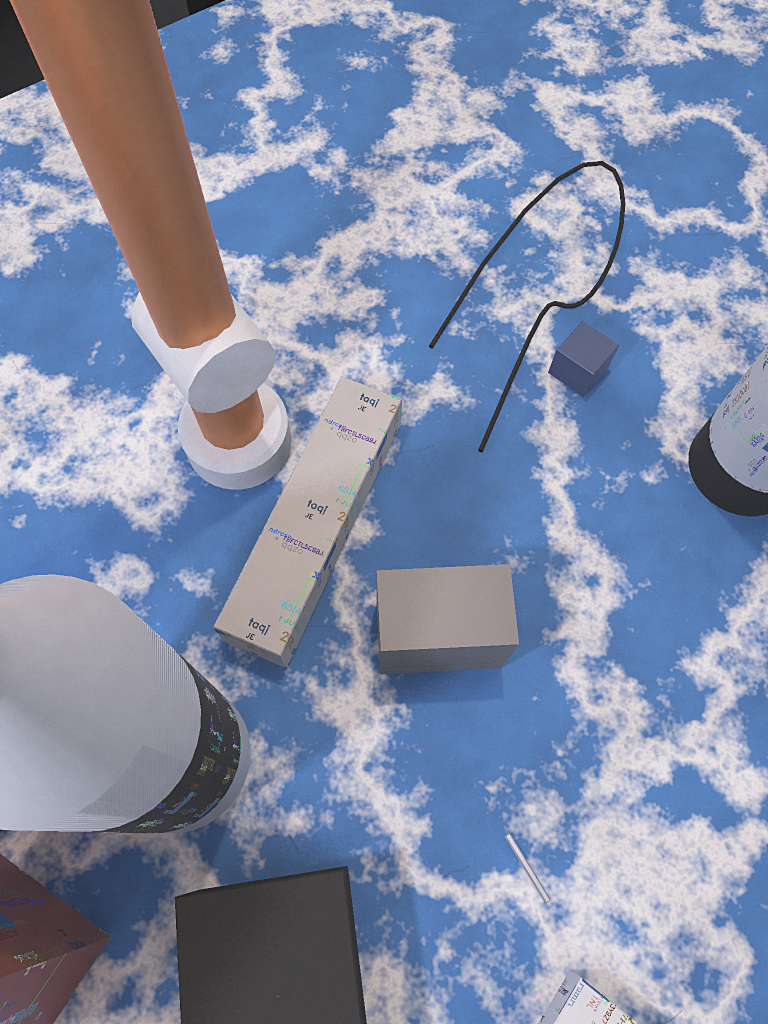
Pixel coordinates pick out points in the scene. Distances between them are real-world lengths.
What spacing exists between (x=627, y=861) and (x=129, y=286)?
1.730 feet

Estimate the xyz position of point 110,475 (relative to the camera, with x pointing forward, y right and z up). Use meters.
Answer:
(0.573, -0.190, 0.025)

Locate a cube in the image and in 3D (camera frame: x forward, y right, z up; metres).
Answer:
[582,358], at (0.574, 0.138, 0.107)

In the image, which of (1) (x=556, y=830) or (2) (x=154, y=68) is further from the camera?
(1) (x=556, y=830)

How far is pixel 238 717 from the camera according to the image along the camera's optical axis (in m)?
0.488

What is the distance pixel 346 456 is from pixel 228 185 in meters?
0.281

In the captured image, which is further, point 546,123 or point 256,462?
point 546,123

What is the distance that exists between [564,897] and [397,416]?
1.035ft

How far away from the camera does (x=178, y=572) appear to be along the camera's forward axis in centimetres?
54.7

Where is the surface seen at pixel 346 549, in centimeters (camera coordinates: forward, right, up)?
(55.4, -2.5, -2.5)

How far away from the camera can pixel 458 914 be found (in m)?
0.474

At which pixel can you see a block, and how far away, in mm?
[445, 618], 466 mm

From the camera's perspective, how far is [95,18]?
259mm

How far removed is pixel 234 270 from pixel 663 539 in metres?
0.376

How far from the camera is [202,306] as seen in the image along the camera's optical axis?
0.402m

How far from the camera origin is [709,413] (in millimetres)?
595

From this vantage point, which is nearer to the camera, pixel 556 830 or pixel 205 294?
pixel 205 294

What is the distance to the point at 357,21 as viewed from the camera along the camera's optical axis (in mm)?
738

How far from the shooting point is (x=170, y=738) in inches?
12.36
